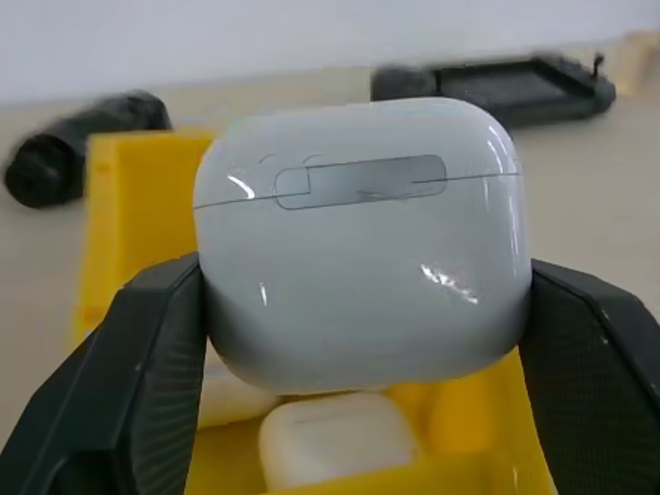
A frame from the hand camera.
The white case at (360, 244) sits 9 centimeters from the camera.
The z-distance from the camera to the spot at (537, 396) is 9 centimeters.
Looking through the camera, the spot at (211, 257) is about 9 centimeters away.
